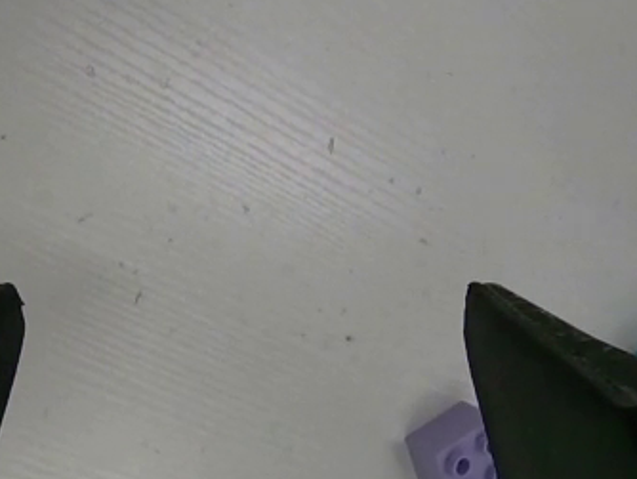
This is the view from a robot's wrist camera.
is the lavender lego seen at <462, 458> closer than 70 cm to the camera
Return a boolean.
True

Find the distance between the surface at <315, 212> and the camera. Tell me briefly.
Roughly 27 cm from the viewpoint.

How far does the camera sit from the surface at <273, 355>? Answer in a sentence.
I'd estimate 27 cm.

For this image, determine the depth of the surface at <332, 222>. Answer in a sentence.
It's roughly 27 cm from the lens.

In this picture, how far from the camera is the surface at <237, 302>? Answer in a sentence.
Its depth is about 26 cm.

Which of the surface at <176, 157> and the surface at <424, 378> is at the greater distance from the camera? Tell me briefly.
Farther: the surface at <424, 378>

If I'm looking through this camera, how far away is the surface at <431, 462>? Tell me briefly.
29 cm, roughly.

